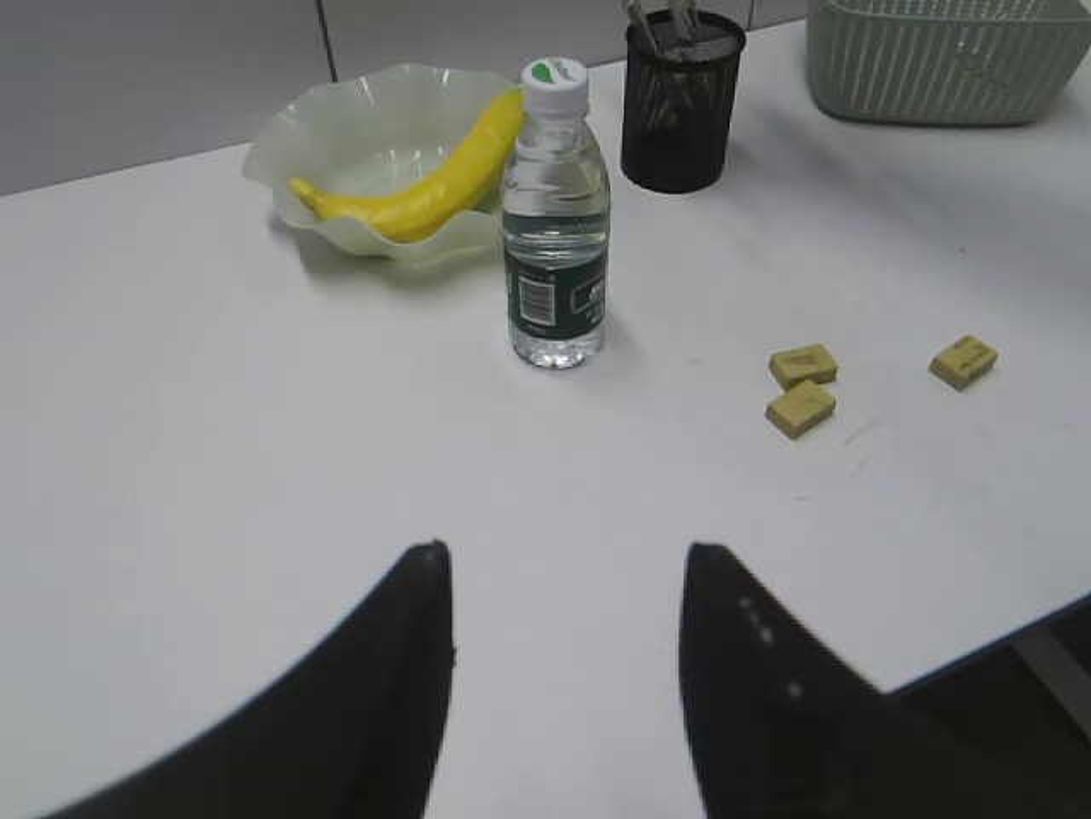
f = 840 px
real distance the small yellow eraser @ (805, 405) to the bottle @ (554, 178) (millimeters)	183
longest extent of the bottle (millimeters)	170
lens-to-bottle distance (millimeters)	409
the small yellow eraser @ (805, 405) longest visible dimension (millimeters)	34
